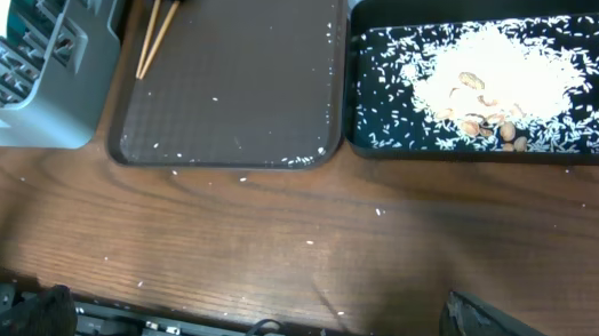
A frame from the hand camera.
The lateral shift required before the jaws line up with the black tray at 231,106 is 29 mm left.
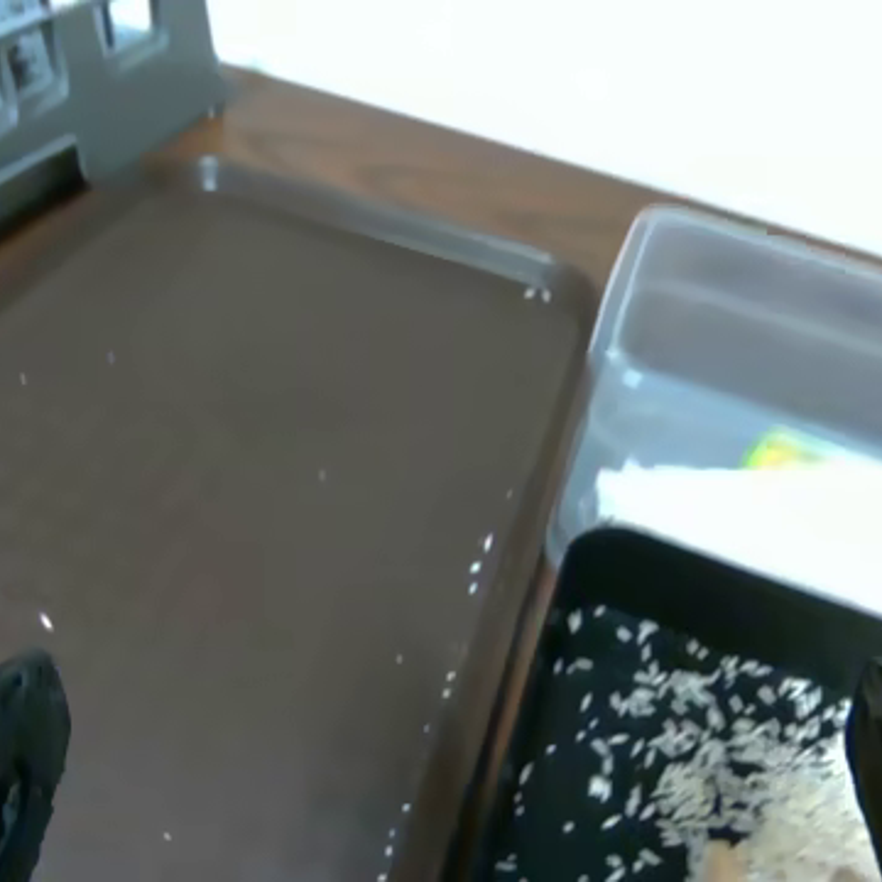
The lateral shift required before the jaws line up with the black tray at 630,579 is 70 mm right.
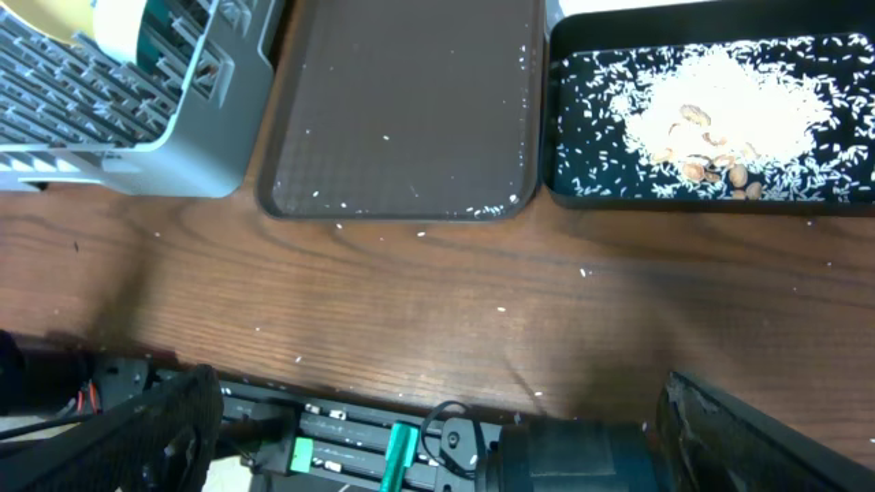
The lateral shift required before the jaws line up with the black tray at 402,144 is 34 mm left.
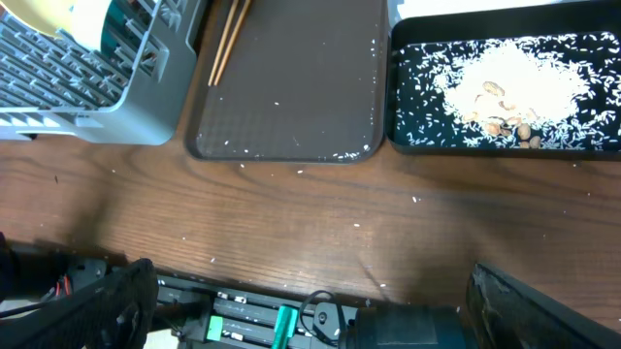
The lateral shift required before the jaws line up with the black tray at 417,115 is 137 mm right.
